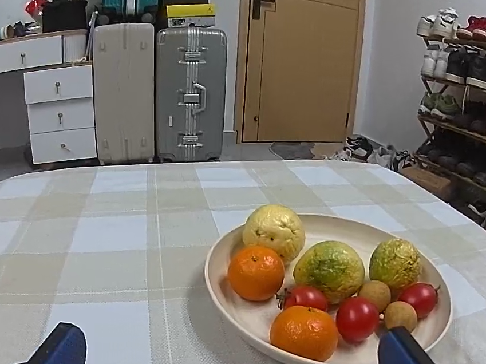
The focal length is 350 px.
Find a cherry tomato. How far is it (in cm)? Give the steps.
Position in the image: (302, 295)
Endpoints: (282, 296), (326, 299)
Size in pixels = sqrt((326 - 282)**2 + (299 - 296)**2) = 44 px
Actual size ~ 3.0 cm
Depth = focal length * actual size / size in pixels = 350 * 3.0 / 44 = 23.9 cm
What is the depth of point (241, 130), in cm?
233.5
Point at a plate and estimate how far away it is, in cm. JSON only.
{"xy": [255, 316], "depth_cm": 24.7}
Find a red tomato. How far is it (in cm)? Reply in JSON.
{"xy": [356, 319], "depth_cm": 21.5}
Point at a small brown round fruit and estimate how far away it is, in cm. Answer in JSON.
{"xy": [398, 316], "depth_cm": 22.0}
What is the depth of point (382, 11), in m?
2.032
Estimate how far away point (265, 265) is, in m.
0.248
